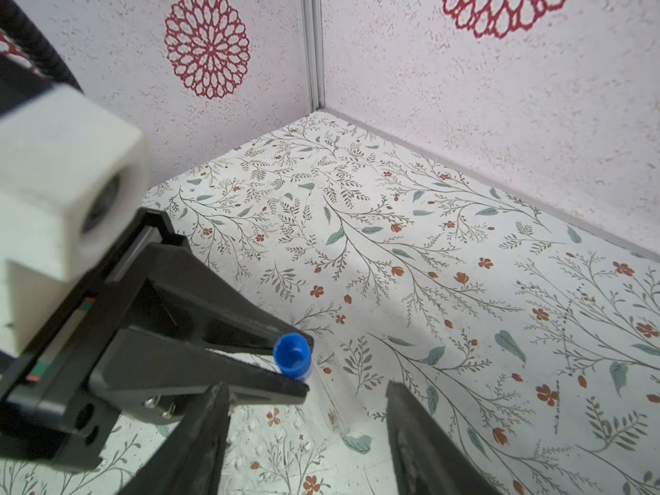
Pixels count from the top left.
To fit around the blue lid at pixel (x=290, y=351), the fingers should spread 16 millimeters.
